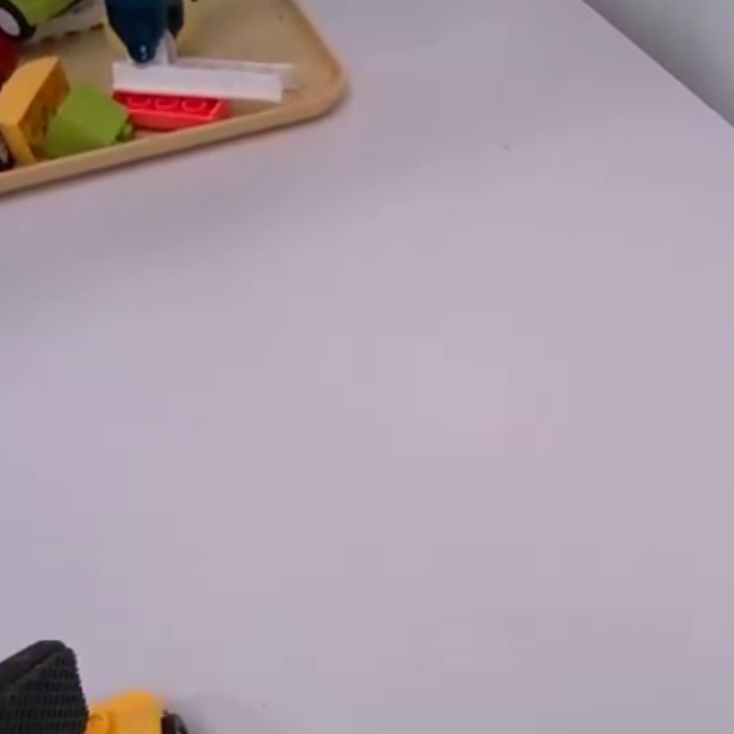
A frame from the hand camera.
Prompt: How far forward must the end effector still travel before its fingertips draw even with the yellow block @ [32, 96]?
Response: 355 millimeters

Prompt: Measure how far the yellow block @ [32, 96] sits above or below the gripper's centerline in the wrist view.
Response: 42 millimeters up

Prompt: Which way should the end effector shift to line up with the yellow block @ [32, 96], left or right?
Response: left

